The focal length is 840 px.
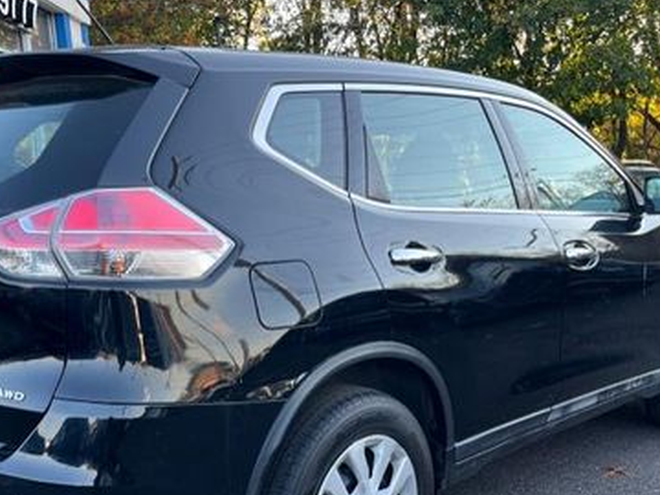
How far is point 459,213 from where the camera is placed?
297 cm

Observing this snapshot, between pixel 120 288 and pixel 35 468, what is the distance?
49 cm

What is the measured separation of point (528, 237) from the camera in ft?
10.6

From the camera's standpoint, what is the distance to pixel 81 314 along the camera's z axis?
202 centimetres

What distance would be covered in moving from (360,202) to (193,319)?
2.45 ft

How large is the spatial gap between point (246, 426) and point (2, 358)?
66cm

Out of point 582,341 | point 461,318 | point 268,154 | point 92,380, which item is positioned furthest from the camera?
point 582,341

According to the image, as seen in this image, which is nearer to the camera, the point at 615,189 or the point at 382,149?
the point at 382,149

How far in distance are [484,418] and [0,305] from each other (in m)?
1.76

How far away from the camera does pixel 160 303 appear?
206 centimetres

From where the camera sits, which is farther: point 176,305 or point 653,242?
point 653,242

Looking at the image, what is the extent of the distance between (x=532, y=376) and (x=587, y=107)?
58.1 ft

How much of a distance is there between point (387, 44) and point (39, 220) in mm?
20695

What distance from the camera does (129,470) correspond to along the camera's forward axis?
2.02 metres

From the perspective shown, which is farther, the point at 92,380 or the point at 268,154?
the point at 268,154

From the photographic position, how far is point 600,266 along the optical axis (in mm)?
3594

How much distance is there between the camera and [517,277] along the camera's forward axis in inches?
123

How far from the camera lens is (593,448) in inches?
172

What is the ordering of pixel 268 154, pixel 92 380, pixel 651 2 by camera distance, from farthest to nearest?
1. pixel 651 2
2. pixel 268 154
3. pixel 92 380

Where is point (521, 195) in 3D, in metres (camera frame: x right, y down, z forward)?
(0.74, -0.20, 3.34)

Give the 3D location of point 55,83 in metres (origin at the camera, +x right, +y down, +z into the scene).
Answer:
(-0.80, -0.48, 2.45)

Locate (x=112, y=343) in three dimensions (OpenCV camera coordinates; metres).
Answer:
(-0.53, 0.24, 2.02)

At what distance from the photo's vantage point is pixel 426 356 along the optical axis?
274cm
